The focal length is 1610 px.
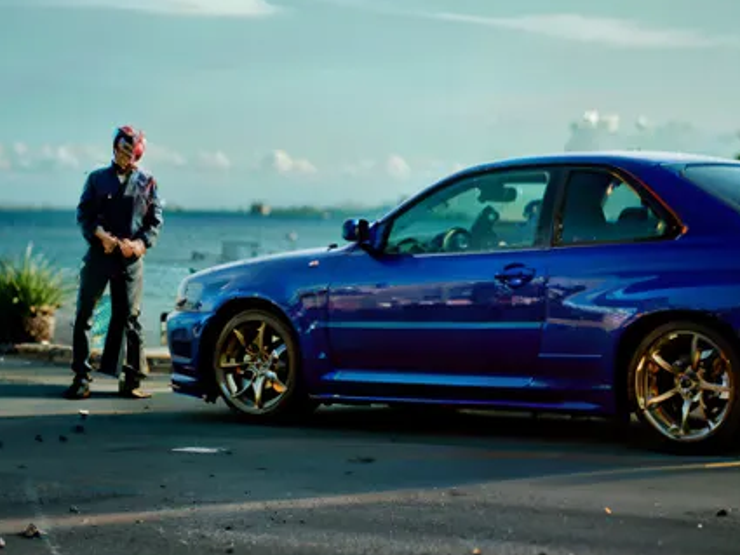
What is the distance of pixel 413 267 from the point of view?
10.2 metres

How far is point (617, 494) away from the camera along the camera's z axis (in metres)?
7.73

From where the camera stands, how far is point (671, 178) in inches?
366

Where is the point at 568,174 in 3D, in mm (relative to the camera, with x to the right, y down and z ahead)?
(1199, -620, 9668)

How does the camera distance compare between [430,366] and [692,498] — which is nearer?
[692,498]

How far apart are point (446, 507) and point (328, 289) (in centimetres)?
333

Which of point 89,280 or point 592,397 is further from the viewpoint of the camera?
point 89,280

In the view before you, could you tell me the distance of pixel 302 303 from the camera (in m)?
10.7

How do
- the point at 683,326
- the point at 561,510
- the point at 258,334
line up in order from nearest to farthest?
the point at 561,510, the point at 683,326, the point at 258,334

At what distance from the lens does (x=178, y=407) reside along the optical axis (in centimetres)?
1225

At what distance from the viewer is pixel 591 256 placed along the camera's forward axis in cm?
935

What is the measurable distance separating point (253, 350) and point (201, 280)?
0.68m

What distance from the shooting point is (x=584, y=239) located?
9484mm

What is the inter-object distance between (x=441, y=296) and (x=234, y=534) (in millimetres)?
3406

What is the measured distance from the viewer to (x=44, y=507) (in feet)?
25.1

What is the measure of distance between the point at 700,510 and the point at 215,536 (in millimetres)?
2174

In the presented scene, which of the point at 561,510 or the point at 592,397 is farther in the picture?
the point at 592,397

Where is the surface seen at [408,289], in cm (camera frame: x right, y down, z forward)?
(24, 8, 1012)

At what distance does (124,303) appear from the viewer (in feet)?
42.1

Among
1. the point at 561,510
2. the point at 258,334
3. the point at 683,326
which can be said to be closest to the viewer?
the point at 561,510

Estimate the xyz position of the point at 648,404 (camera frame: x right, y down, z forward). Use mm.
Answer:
(1586, 724, 9127)

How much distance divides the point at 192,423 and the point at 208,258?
213 ft

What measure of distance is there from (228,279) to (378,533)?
4651 millimetres
